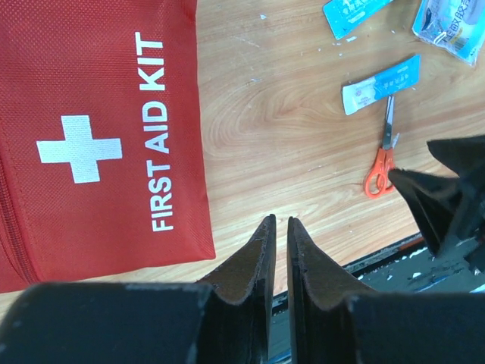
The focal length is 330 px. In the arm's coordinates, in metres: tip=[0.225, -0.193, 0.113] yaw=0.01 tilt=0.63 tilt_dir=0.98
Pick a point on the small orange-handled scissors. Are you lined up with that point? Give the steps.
Small orange-handled scissors: pixel (386, 152)
Where the gripper would land if lowered straight down: (226, 157)
Error right in the image ≈ 0.145 m
Error up in the image ≈ -0.009 m
Image right, in the arm's axes = (cos(yaw), sin(yaw)) = (cos(0.01), sin(0.01)) = (1.000, 0.010)
Image up, in the arm's axes = (-sin(yaw), cos(yaw)) = (-0.010, 1.000)
Move = error right * image right + error up * image up = 0.145 * (1.000, 0.010) + (-0.009) * (-0.010, 1.000) = (0.145, -0.008) m
Goal = tip + move = (0.225, -0.193) + (0.145, -0.008) = (0.370, -0.201) m
Length of the move = sqrt(0.145^2 + (-0.008)^2) = 0.145 m
Lined up (within 0.02 m)? 0.145 >= 0.02, so no
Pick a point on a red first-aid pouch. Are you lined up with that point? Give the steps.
Red first-aid pouch: pixel (80, 168)
Where the gripper would land if lowered straight down: (226, 157)
Error right in the image ≈ -0.086 m
Error up in the image ≈ 0.016 m, ignoring height (the point only appears below the landing spot because of the viewpoint)
Image right, in the arm's axes = (cos(yaw), sin(yaw)) = (cos(0.01), sin(0.01)) = (1.000, 0.010)
Image up, in the arm's axes = (-sin(yaw), cos(yaw)) = (-0.010, 1.000)
Move = error right * image right + error up * image up = -0.086 * (1.000, 0.010) + 0.016 * (-0.010, 1.000) = (-0.086, 0.015) m
Goal = tip + move = (0.225, -0.193) + (-0.086, 0.015) = (0.139, -0.178) m
Length of the move = sqrt((-0.086)^2 + 0.015^2) = 0.087 m
Lined up (within 0.02 m)? 0.087 >= 0.02, so no
